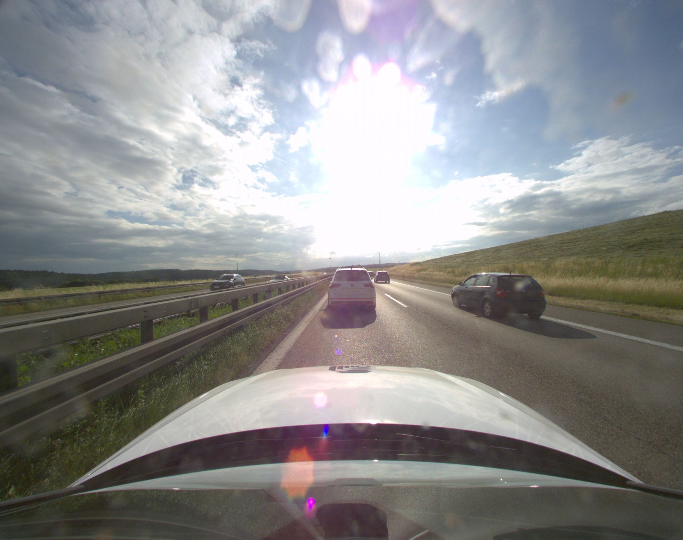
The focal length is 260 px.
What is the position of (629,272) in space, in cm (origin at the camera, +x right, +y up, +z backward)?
(2347, -35, -2120)

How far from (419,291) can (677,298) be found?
11555 millimetres

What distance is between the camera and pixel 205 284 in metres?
28.7

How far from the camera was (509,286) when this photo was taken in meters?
7.52

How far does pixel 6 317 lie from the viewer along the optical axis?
1134cm

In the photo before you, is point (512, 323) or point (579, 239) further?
point (579, 239)

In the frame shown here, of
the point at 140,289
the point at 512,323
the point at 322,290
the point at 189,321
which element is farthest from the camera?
the point at 140,289

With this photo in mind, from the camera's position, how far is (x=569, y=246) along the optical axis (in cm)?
5093

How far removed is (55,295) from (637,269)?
39.0 meters

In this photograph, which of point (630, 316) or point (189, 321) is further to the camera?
point (630, 316)

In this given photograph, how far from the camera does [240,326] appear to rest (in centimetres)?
546

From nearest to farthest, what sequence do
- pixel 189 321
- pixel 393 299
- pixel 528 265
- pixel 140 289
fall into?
pixel 189 321, pixel 393 299, pixel 140 289, pixel 528 265

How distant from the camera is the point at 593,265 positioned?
26859mm

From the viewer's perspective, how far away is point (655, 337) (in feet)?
18.5

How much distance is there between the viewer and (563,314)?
8755mm

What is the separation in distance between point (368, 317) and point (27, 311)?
17.1 m

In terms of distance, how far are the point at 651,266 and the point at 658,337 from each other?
22.7 metres

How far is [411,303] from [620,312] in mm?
7149

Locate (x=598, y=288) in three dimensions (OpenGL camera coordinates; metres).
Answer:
(13.10, -1.02, -13.28)

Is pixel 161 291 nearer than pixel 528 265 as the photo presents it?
Yes

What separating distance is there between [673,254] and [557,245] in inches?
1489

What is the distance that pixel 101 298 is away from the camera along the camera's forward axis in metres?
16.7

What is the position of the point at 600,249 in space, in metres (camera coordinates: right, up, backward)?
(39.20, 2.95, -39.33)
